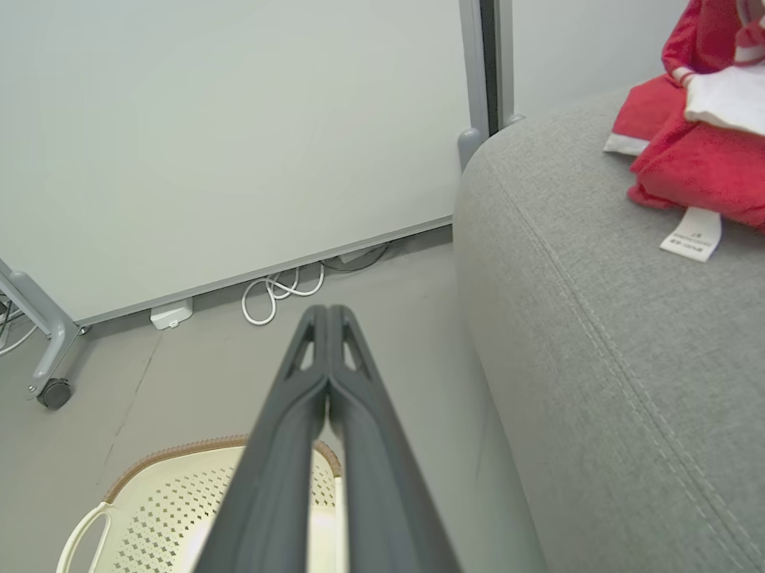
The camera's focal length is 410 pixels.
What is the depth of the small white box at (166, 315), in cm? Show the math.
True size ~ 9.7 cm
Edge pixels: (151, 320), (192, 309)
Size in the image = sqrt((192 - 151)**2 + (320 - 309)**2) = 42 px
Depth = focal length * true size / size in the image = 410 * 9.7 / 42 = 94.7 cm
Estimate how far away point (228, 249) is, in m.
0.835
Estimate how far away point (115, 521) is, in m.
0.461
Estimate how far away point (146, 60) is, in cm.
60.5
